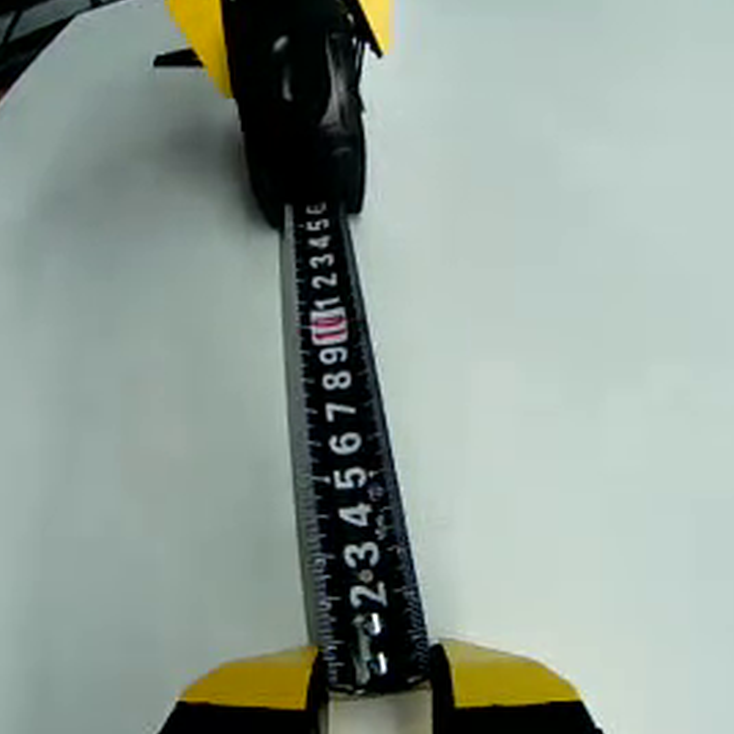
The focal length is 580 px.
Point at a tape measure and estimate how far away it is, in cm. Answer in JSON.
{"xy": [368, 614], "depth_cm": 12.0}
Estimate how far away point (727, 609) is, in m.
0.12
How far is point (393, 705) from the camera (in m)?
0.12
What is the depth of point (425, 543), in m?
0.14
